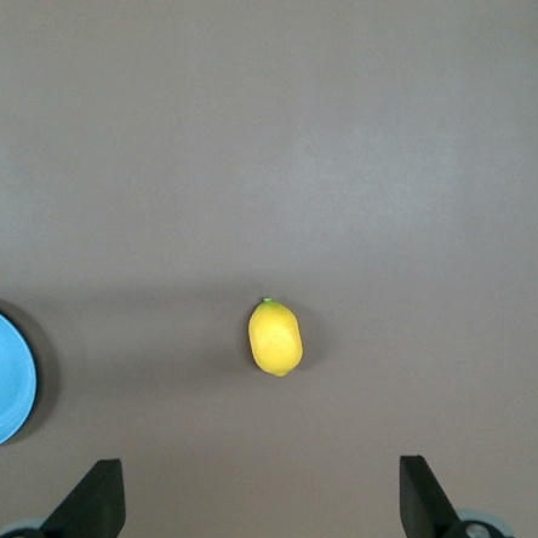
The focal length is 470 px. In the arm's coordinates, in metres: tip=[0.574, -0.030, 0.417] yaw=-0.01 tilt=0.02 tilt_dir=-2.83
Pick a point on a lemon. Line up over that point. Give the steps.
Lemon: pixel (273, 326)
Spot straight below the gripper: (286, 300)
Gap right in the image ≈ -0.015 m
Gap up in the image ≈ -0.023 m
Image right, in the arm's axes = (cos(yaw), sin(yaw)) = (cos(-0.01), sin(-0.01)) = (1.000, -0.010)
Image up, in the arm's axes = (-sin(yaw), cos(yaw)) = (0.010, 1.000)
Move = gap right × image right + gap up × image up = -0.015 × (1.000, -0.010) + (-0.023) × (0.010, 1.000) = (-0.015, -0.023) m
Target = tip + move = (0.574, -0.030) + (-0.015, -0.023) = (0.559, -0.053) m
Length of the move = √((-0.015)² + (-0.023)²) = 0.027 m
Lined up to begin with (within 0.02 m)? 0.027 ≥ 0.02, so no
